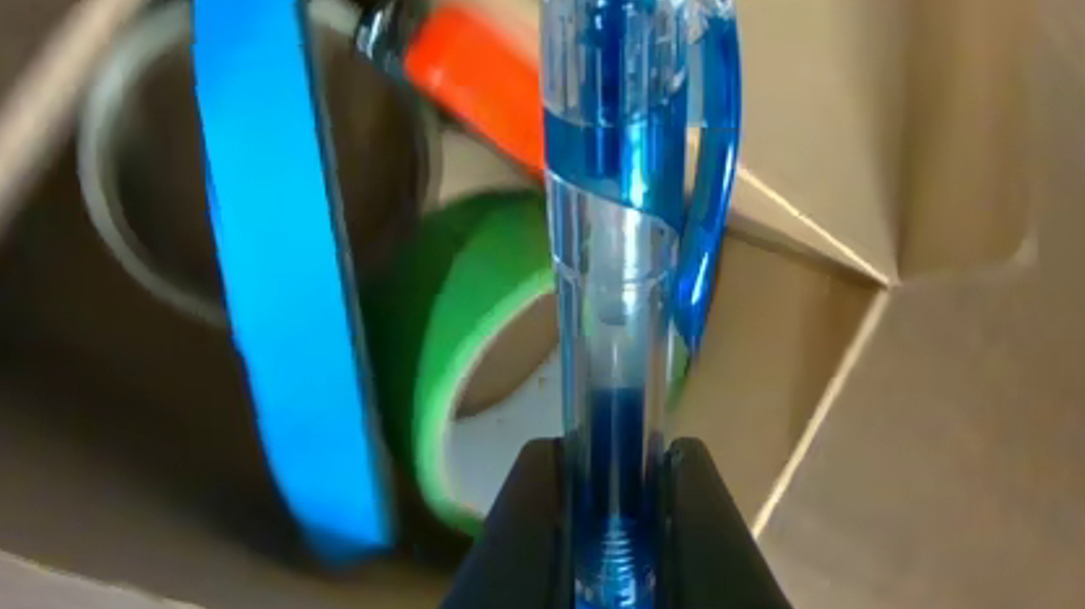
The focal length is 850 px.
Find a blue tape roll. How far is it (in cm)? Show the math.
Location: (277, 217)
Opposite edges: (216, 245), (341, 223)
Span in pixels = √((341 - 216)² + (245 - 223)²) = 127 px
True span ≈ 2.5 cm
Depth = focal length · true span / span in pixels = 850 · 2.5 / 127 = 16.7 cm
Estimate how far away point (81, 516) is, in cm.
16.9
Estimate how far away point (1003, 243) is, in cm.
21.4
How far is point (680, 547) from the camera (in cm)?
6.8
